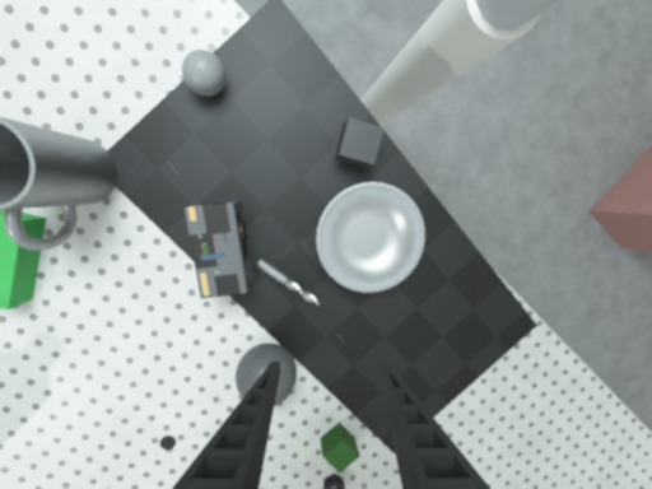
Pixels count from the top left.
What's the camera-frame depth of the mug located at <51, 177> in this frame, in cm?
I'd estimate 24.2 centimeters.
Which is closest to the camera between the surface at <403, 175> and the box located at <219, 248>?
Pretty sure it's the box located at <219, 248>.
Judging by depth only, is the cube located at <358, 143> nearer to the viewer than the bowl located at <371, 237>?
yes
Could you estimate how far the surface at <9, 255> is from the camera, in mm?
I'd say 307 millimeters.
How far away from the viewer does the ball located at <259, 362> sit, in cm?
It's roughly 33.1 centimeters from the lens.
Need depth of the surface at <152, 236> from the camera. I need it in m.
I'd say 0.351 meters.
